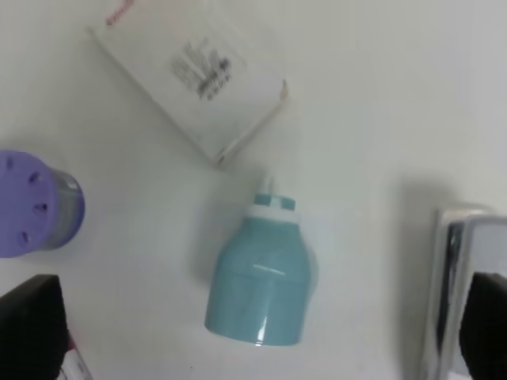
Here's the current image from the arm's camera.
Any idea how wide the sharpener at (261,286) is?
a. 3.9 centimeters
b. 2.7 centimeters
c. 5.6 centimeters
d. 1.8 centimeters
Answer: c
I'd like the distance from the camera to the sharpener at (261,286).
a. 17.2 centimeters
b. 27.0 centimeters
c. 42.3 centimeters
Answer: b
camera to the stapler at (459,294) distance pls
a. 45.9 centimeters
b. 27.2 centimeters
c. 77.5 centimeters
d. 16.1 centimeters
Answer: b
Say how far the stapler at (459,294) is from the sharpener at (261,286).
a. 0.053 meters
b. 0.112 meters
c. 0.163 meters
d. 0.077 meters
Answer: b
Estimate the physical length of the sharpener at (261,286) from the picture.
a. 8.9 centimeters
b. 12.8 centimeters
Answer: a
